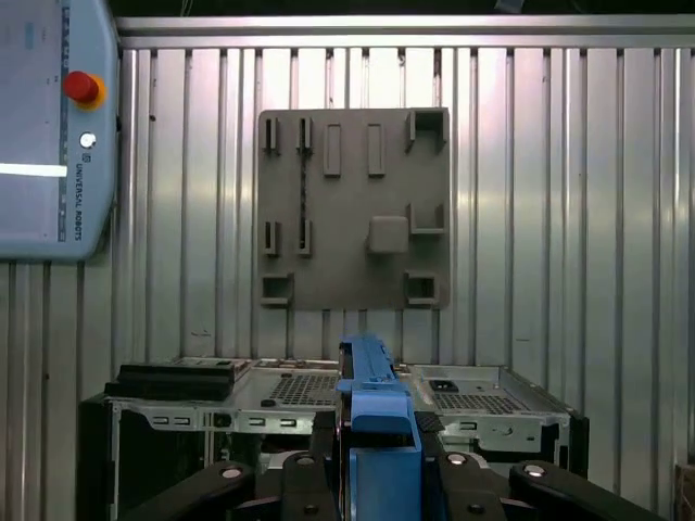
The distance from the camera to the spot at pixel column 465, row 59 is 47.4 cm.
The distance from the camera to the spot at pixel column 258, row 377 is 39.8 cm.
The distance from the camera to the spot at pixel column 244, row 139 is 47.8 cm.
The distance from the camera to the spot at pixel column 57, row 468 is 48.5 cm.
The distance from the camera to the spot at pixel column 87, row 403 is 30.4 cm.
The distance from the camera to the spot at pixel column 384, row 496 is 12.5 cm.
